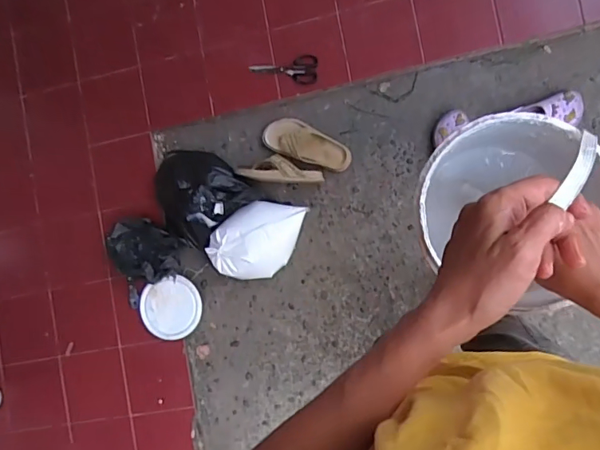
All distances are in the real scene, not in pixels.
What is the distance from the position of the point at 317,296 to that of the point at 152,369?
543 mm

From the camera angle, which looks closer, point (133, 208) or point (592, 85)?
point (592, 85)

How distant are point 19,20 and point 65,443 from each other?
132.9 cm

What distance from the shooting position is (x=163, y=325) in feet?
4.67

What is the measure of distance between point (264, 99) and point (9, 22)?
88.5 cm

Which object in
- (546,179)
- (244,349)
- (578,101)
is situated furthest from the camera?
(244,349)

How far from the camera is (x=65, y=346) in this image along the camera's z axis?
4.979ft

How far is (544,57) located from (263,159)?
32.08 inches

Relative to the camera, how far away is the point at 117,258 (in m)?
1.46

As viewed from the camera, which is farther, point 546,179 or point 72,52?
point 72,52

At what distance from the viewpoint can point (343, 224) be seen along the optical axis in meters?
1.35

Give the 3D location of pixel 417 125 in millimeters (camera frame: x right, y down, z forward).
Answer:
(329, -277, 1309)

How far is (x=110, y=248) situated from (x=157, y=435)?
573 mm

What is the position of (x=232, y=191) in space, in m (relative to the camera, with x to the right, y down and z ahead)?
(-0.179, -0.089, 1.297)

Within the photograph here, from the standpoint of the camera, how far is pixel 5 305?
1552 millimetres

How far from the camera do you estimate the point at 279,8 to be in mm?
1383

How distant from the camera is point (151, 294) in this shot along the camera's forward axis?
141.4 cm

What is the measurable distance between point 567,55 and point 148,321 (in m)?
1.37

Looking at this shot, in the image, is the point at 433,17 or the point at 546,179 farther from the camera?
the point at 433,17

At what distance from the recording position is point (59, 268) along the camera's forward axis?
1.50 metres

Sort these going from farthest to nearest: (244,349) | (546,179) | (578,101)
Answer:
(244,349) → (578,101) → (546,179)

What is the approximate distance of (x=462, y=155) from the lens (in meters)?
0.58

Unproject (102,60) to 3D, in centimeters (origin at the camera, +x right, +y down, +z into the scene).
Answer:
(-59.9, -50.3, 150.4)
